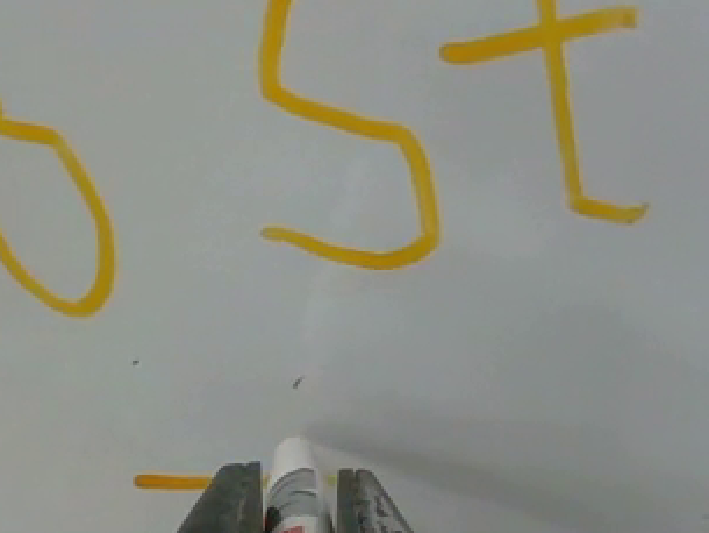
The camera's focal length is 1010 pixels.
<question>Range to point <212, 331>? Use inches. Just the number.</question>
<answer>7.7</answer>
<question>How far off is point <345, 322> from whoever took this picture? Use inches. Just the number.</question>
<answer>7.5</answer>
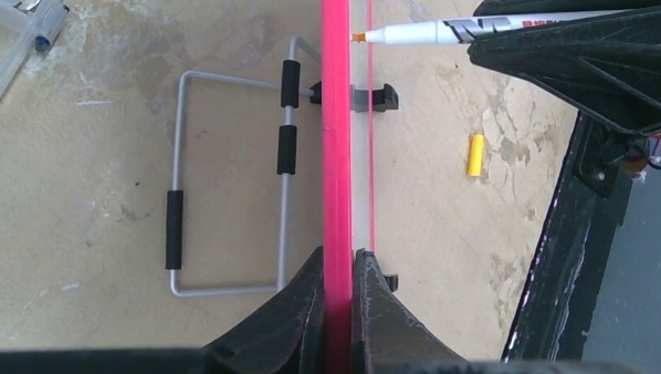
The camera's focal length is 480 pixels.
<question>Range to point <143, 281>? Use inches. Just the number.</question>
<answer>12.5</answer>
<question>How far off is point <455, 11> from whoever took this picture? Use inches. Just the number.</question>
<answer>18.1</answer>
